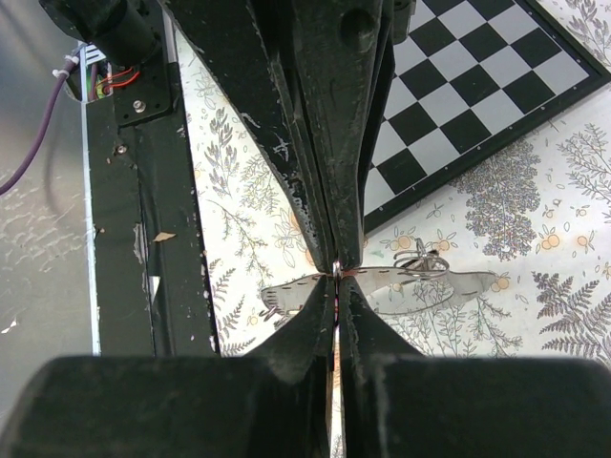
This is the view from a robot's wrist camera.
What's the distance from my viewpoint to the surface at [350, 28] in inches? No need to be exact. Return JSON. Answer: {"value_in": 4}
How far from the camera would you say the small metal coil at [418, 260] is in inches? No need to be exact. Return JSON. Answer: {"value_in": 15}
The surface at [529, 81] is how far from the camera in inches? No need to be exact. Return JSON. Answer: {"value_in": 15}
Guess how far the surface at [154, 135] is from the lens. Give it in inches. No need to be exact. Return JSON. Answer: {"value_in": 19}
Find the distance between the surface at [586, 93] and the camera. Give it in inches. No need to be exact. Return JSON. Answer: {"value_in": 14}
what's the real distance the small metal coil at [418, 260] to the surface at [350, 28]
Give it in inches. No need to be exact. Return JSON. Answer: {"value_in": 12}
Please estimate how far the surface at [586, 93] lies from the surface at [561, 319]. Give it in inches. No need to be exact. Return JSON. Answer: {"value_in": 8}
